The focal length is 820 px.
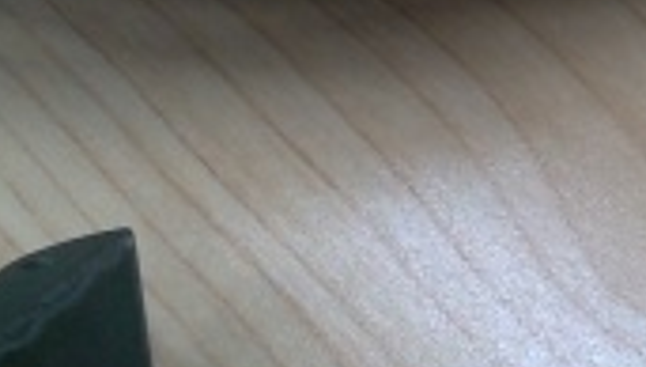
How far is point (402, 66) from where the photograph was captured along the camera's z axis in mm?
119

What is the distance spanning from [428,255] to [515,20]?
1.55 inches

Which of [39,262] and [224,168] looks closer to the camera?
[39,262]

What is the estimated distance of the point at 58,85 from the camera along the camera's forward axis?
127mm

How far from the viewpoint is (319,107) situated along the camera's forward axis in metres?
0.117

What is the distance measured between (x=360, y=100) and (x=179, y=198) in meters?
0.028

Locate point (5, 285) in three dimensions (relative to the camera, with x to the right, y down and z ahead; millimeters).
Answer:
(-26, 9, 75)

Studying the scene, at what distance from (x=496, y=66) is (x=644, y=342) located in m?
0.045

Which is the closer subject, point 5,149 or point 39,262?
point 39,262

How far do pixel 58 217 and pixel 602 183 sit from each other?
2.83 inches

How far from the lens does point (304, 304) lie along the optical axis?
0.104 metres

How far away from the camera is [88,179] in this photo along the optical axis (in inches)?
4.65

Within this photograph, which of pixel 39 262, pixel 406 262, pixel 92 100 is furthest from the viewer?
pixel 92 100

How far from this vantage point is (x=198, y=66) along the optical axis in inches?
4.90

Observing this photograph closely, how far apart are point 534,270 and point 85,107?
0.220 ft

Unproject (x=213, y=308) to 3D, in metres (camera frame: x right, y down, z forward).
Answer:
(-0.013, 0.016, 0.106)

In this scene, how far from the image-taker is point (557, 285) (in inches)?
3.90

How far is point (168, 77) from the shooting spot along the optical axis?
0.408ft

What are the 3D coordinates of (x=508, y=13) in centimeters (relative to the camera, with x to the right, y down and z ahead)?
(2.8, -2.5, 12.0)

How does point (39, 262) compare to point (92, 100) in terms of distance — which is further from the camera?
point (92, 100)

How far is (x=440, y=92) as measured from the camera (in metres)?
0.115

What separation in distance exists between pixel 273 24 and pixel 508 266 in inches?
2.03

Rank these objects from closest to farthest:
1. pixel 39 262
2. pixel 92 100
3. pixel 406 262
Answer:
pixel 39 262 → pixel 406 262 → pixel 92 100
